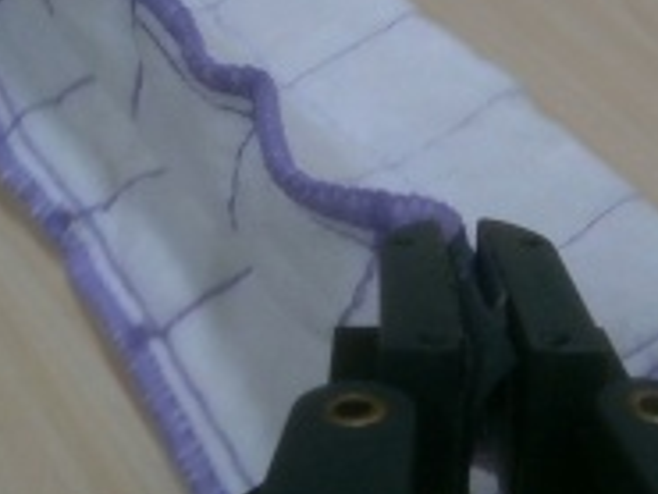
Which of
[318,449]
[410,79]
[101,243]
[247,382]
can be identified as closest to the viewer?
[318,449]

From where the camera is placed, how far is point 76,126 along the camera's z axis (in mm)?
215

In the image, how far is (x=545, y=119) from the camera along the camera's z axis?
213 millimetres

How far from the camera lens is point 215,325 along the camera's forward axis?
0.180 m

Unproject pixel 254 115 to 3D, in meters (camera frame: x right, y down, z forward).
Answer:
(-0.016, -0.030, 0.175)

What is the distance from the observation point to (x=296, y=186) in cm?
16.5

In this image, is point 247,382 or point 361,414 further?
point 247,382

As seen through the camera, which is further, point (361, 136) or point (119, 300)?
point (361, 136)

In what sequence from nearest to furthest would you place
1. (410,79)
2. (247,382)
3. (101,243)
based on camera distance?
(247,382) < (101,243) < (410,79)

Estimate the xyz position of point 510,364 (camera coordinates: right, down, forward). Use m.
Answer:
(0.020, 0.013, 0.082)

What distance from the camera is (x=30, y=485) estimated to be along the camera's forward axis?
16.9cm

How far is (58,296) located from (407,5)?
0.135 metres

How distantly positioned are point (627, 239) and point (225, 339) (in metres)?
0.097

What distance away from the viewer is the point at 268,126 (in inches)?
6.74

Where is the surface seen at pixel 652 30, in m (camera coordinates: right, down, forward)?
(0.105, -0.070, 0.242)

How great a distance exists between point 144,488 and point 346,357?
0.323 feet

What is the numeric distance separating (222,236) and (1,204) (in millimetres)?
69

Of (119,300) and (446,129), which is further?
(446,129)

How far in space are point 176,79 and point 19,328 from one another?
71 millimetres

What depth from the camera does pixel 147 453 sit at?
0.561 feet

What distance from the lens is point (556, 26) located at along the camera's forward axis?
0.244 metres

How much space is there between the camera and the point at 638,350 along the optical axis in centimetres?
16.0
